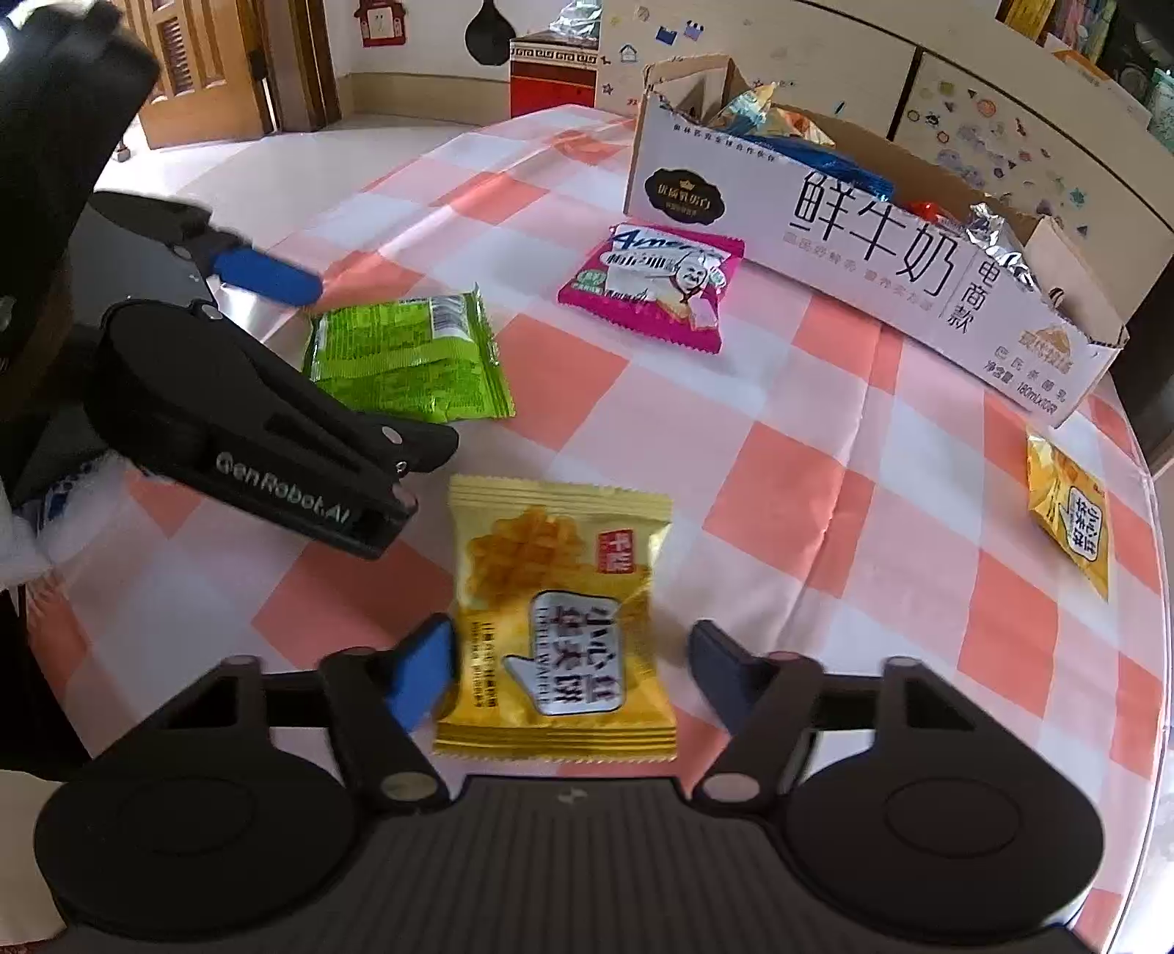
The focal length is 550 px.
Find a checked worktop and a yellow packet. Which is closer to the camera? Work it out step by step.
Checked worktop: at (844, 514), depth: about 18.1 cm
Yellow packet: at (558, 616), depth: about 13.3 cm
Depths: 13.3 < 18.1
Closer to the camera: yellow packet
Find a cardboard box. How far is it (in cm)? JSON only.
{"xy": [866, 242], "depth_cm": 21.0}
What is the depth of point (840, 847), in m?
0.04
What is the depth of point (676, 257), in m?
0.22
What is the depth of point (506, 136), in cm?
33.5
